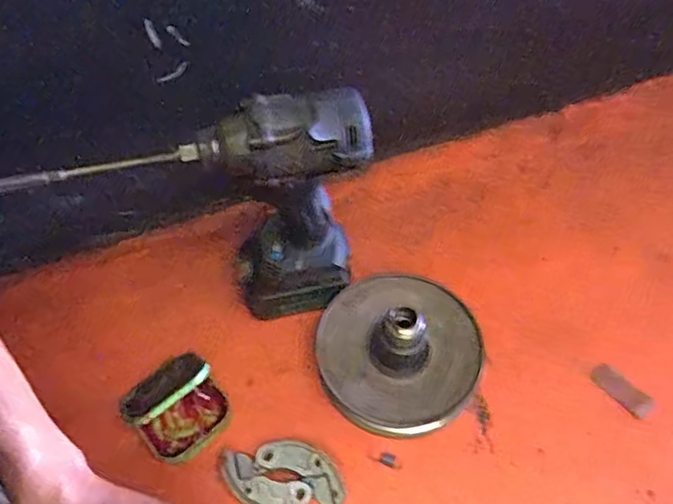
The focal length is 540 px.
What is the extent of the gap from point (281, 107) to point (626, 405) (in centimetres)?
43.4

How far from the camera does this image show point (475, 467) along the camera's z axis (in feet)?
1.627

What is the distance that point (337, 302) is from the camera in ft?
1.865

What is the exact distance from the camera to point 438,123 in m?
0.677

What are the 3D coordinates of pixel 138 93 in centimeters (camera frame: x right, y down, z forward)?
(-18.6, -14.9, 50.9)

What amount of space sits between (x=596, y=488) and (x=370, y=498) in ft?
0.671

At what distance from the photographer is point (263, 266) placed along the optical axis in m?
0.548

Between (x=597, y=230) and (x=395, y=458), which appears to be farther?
(x=597, y=230)

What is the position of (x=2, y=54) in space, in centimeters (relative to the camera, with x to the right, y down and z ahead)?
(-30.7, -18.2, 49.7)

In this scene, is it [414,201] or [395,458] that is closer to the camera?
[395,458]

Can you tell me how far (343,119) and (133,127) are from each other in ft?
0.789

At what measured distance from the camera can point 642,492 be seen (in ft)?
1.588

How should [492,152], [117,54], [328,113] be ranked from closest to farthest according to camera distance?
1. [328,113]
2. [117,54]
3. [492,152]

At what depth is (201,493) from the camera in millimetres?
488

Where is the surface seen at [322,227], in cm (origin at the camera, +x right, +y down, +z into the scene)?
(-1.4, -2.4, 52.1)

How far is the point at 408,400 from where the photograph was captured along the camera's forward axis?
0.521 m

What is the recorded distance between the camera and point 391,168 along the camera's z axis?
713mm

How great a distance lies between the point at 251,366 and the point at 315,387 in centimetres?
7.0

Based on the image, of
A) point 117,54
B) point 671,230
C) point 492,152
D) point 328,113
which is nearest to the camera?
point 328,113

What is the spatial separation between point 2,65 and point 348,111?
33.9cm

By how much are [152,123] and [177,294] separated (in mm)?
186

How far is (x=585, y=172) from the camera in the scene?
0.712 m
